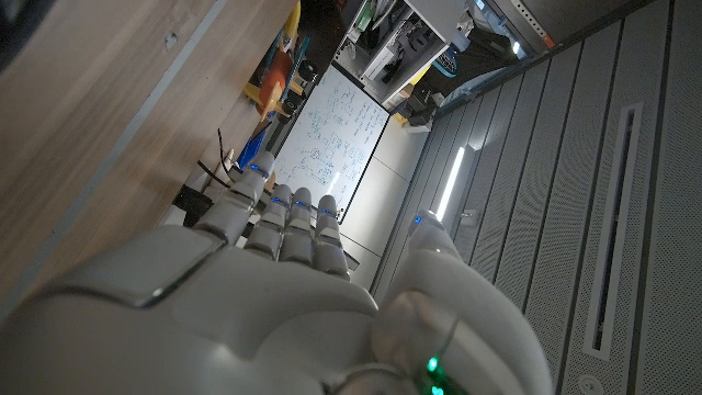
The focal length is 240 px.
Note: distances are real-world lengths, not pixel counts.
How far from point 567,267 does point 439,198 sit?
3.372 ft

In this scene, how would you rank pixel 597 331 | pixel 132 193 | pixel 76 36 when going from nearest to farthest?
pixel 76 36
pixel 132 193
pixel 597 331

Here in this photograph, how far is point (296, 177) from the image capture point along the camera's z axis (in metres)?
1.97

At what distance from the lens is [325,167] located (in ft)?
6.69

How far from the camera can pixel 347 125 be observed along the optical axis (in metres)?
2.05

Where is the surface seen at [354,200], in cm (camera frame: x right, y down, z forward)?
(8.3, -2.9, 234.6)

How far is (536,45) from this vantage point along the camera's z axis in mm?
1733

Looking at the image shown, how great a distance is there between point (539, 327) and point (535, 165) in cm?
86.7

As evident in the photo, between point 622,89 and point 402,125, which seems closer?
point 622,89

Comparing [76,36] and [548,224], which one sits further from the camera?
[548,224]

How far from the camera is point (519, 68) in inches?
74.05

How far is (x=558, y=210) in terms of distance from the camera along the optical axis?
1271 millimetres

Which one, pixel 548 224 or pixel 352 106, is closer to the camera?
pixel 548 224

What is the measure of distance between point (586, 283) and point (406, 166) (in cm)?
166.3

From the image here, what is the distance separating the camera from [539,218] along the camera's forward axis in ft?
4.41

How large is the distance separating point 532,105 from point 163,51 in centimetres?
212.2

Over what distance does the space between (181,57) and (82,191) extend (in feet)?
0.49

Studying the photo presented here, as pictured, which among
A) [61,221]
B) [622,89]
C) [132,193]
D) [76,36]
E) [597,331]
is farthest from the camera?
[622,89]

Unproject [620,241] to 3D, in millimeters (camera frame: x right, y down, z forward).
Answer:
(1148, 149, 1019)

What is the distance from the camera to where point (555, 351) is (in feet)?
3.43

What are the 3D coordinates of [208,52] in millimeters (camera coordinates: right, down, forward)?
(-172, -175, 304)

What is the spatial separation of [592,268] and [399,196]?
157.7cm

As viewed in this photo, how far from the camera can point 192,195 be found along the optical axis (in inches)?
20.51
